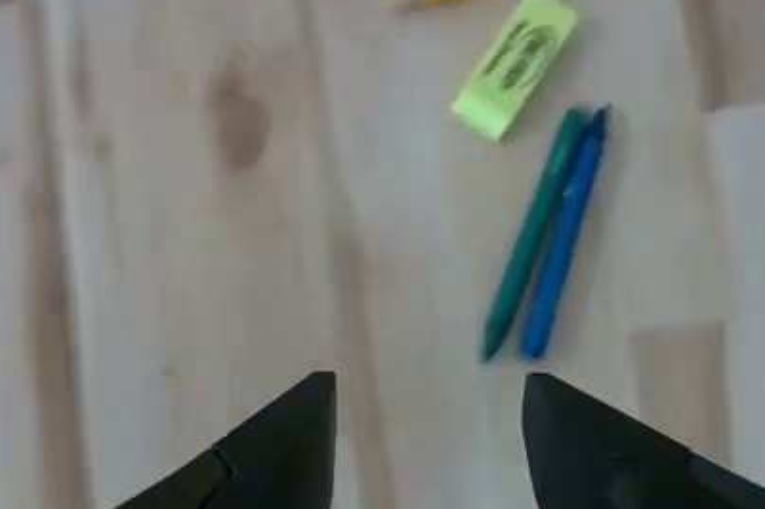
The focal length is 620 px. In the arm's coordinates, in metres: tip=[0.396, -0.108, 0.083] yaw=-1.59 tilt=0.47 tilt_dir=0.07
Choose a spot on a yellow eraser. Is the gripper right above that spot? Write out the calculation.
Yellow eraser: pixel (512, 63)
Where the gripper would land: (430, 389)
Error right in the image: about 0.029 m
Error up in the image: about 0.107 m
Image right, in the arm's axes = (cos(yaw), sin(yaw)) = (cos(-1.59), sin(-1.59)) = (-0.019, -1.000)
Image up, in the arm's axes = (-sin(yaw), cos(yaw)) = (1.000, -0.019)
Move = error right * image right + error up * image up = 0.029 * (-0.019, -1.000) + 0.107 * (1.000, -0.019) = (0.106, -0.031) m
Goal = tip + move = (0.396, -0.108) + (0.106, -0.031) = (0.502, -0.139) m
Length of the move = sqrt(0.106^2 + (-0.031)^2) = 0.110 m
Lined up (within 0.02 m)? 0.110 >= 0.02, so no
